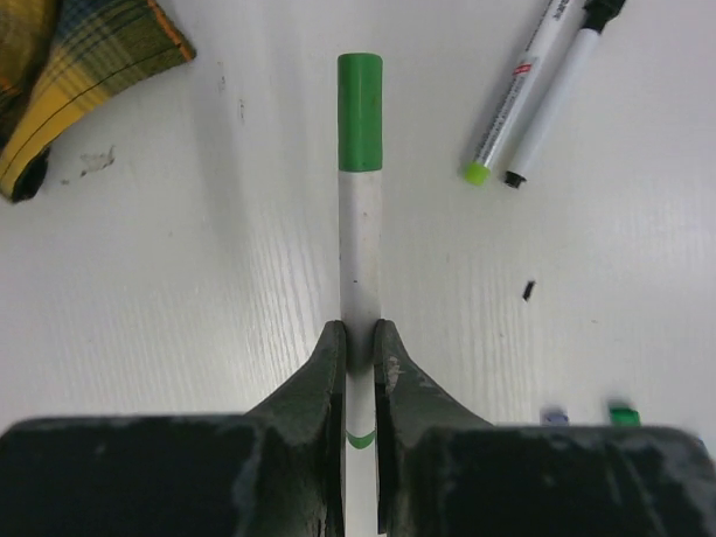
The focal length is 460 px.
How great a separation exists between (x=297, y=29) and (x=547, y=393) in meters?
0.203

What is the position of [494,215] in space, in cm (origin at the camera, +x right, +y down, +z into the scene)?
(6.2, -2.4, 20.6)

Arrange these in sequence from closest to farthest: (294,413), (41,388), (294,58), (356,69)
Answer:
(294,413) → (356,69) → (294,58) → (41,388)

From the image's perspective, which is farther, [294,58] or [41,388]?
[41,388]

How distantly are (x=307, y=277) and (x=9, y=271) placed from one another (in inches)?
5.26

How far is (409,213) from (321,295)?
0.180 feet

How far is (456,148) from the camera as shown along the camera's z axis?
0.660 feet

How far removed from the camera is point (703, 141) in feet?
0.663

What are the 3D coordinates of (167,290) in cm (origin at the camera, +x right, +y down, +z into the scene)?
(-8.7, 1.0, 20.9)

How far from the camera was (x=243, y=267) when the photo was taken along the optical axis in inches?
8.19

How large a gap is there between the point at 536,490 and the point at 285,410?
5.5cm

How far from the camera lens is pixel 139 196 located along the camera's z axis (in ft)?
0.664

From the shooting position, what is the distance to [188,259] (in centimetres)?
20.7

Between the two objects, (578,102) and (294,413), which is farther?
(578,102)

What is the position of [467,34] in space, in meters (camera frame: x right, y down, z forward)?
(0.047, -0.101, 0.194)

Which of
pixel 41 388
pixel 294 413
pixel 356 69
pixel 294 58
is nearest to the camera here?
pixel 294 413

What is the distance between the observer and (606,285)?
0.212 meters

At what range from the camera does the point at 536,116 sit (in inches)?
7.72

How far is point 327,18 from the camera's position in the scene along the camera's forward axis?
192 millimetres

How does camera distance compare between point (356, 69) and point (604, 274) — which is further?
point (604, 274)

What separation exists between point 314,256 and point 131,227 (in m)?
0.082

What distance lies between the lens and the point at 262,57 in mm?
194
